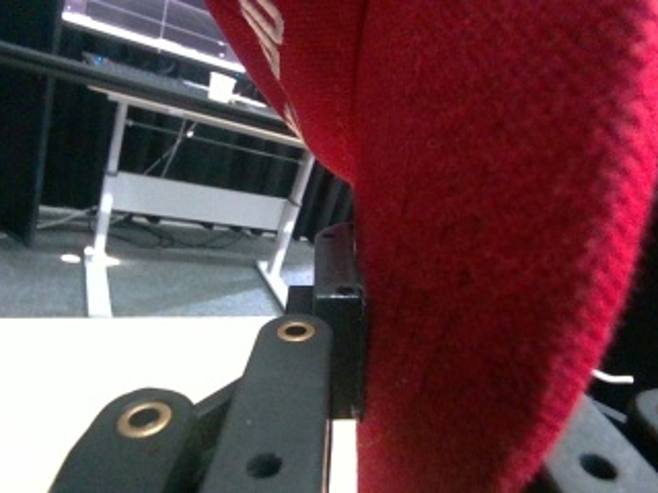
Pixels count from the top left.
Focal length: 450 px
Can you tell how far point 134,249 is from the camera? (Unit: metres) Reply in plain English.

1.89 m or so.

From the camera's point of view, how much farther is point 103,208 than point 48,436? (Unit: metres) Reply in plain English.

1.19 m, approximately.

Is point 216,198 or is point 221,111 the farther one from the camera? Reply in plain English.

point 216,198

Could you estimate how far point 122,231 is from the camera? (Unit: metres) Reply in plain English.

Its depth is about 2.01 m.

